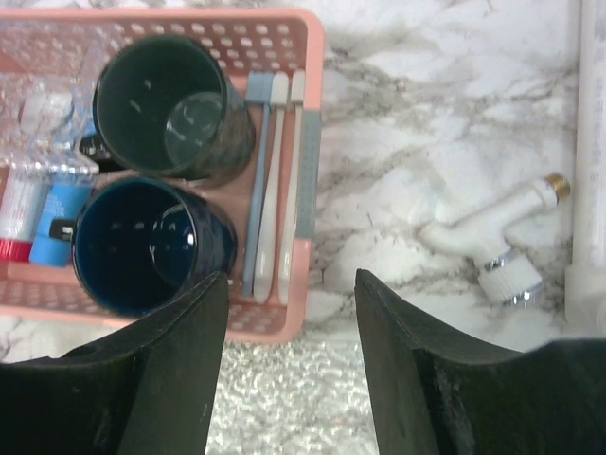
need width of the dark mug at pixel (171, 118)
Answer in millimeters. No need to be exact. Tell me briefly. About 102 mm.
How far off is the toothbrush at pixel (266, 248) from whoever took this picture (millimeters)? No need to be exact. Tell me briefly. I'd estimate 311 mm.
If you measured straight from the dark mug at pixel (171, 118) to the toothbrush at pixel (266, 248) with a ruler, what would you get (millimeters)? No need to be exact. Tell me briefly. Close to 135 mm.
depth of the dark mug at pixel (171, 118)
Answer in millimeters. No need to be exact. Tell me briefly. 308 mm from the camera.
